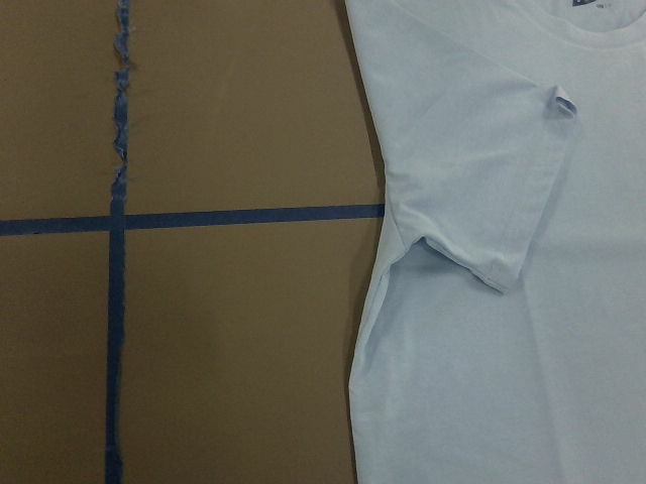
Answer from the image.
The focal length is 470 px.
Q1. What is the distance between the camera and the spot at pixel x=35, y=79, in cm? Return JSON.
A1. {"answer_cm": 32.4}

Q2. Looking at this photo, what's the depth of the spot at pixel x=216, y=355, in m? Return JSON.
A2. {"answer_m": 0.293}

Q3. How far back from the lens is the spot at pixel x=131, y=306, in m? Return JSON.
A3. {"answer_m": 0.293}

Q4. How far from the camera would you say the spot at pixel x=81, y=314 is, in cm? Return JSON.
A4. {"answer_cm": 28.7}

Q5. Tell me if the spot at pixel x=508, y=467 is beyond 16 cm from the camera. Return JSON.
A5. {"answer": true}

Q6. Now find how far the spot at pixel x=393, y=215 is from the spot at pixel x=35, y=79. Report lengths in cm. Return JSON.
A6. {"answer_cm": 26.5}

